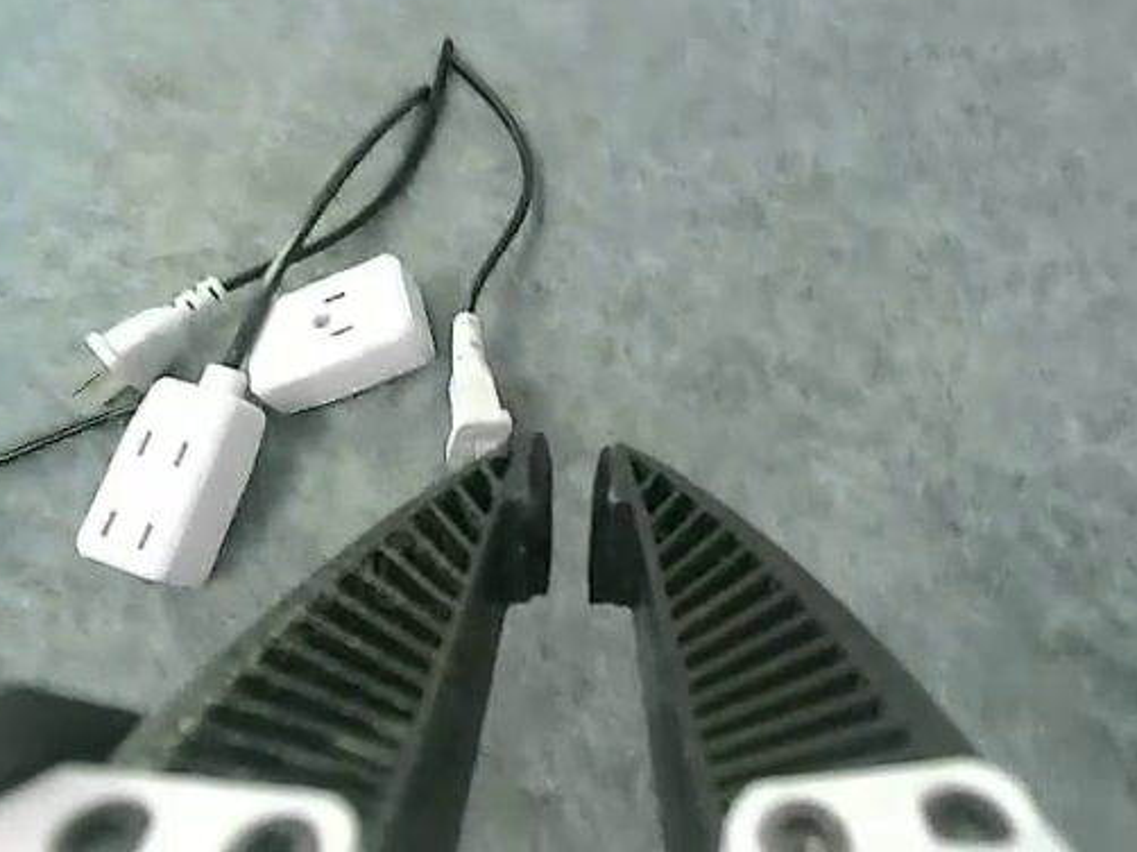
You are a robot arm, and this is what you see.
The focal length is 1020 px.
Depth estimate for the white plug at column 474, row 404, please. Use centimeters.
Depth: 26.9 cm.

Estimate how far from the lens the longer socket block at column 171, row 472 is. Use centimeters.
It's about 26.2 cm away.

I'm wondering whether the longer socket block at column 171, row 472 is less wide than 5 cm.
yes

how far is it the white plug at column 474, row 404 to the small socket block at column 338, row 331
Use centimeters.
4.8 cm or so.

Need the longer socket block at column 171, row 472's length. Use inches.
close to 2.3 in

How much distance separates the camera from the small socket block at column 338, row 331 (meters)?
Roughly 0.286 m.

